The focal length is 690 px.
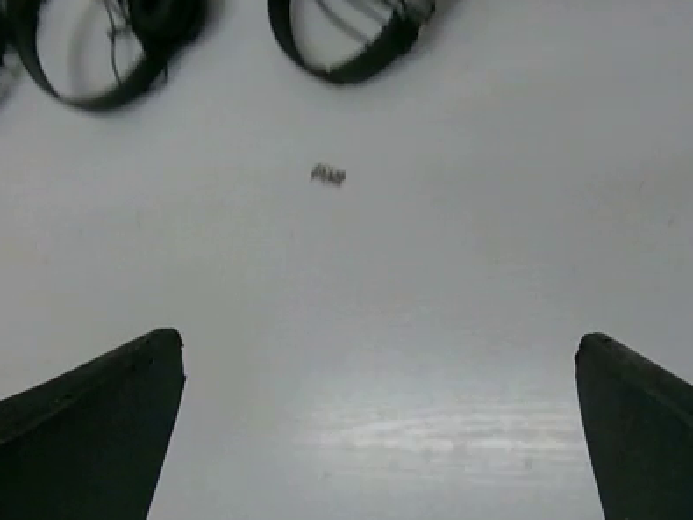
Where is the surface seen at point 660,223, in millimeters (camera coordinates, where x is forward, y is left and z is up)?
(350, -165, 19)

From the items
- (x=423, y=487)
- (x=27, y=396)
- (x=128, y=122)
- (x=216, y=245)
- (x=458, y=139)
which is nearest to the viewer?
(x=27, y=396)

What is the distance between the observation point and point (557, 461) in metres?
0.34

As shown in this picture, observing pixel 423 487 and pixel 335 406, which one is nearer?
pixel 423 487

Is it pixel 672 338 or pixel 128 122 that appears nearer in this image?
pixel 672 338

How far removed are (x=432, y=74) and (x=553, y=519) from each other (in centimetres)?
28.1

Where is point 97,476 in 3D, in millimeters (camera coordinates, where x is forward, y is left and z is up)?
(113, 40, -35)

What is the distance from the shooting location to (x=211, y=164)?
1.752 feet

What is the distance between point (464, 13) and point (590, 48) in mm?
94

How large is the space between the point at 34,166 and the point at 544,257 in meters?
0.49

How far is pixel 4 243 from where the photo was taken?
638 mm

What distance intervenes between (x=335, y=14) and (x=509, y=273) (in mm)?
248

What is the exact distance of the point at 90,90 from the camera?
2.092ft

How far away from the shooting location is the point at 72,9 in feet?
2.26

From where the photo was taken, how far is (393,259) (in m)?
0.43

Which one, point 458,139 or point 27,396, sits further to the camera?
point 458,139

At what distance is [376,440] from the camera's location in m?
0.40

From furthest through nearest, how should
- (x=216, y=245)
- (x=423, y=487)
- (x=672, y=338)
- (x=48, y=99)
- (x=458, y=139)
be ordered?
(x=48, y=99) → (x=216, y=245) → (x=458, y=139) → (x=423, y=487) → (x=672, y=338)

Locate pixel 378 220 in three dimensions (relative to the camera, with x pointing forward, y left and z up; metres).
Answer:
(0.442, -0.021, 0.025)

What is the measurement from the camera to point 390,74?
0.47 m

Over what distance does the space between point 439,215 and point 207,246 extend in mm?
182

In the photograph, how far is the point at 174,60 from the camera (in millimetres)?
592

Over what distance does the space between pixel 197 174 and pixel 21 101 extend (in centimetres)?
26.8
